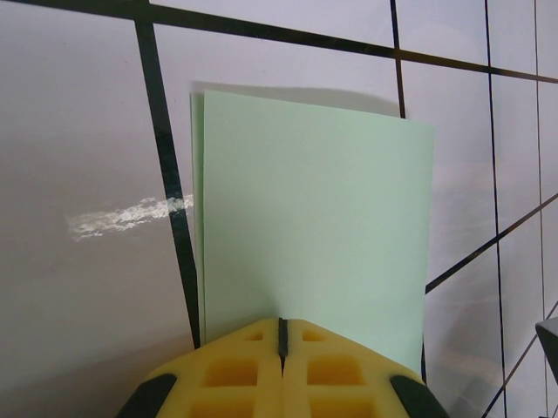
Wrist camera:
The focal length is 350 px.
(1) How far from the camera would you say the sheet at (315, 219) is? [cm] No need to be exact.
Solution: approx. 10 centimetres
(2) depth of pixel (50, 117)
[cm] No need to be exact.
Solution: approx. 6 centimetres
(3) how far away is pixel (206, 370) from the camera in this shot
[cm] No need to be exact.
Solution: approx. 7 centimetres
